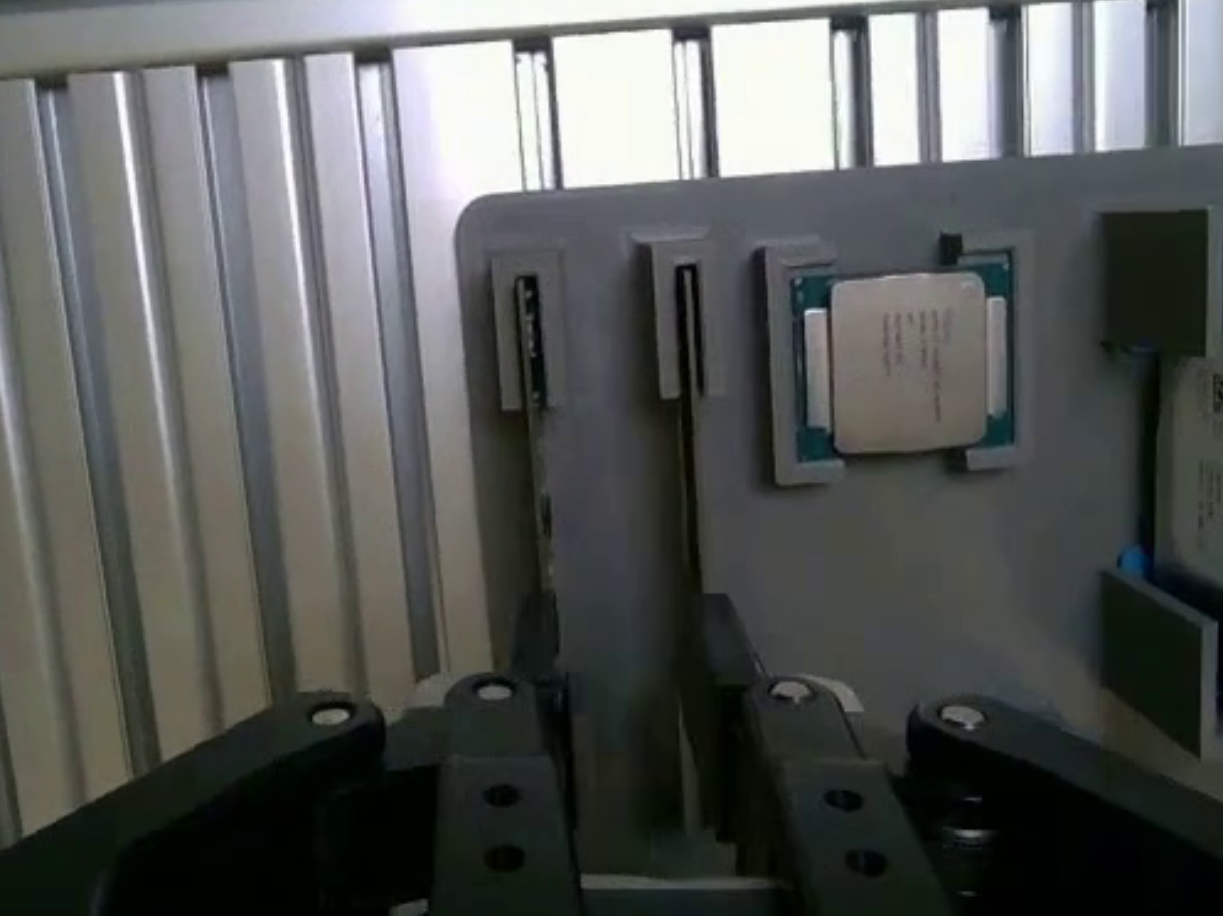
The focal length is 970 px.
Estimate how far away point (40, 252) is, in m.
0.246
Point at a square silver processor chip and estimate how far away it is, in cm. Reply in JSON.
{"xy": [906, 331], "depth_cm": 22.9}
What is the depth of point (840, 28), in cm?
24.5
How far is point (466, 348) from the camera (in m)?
0.246
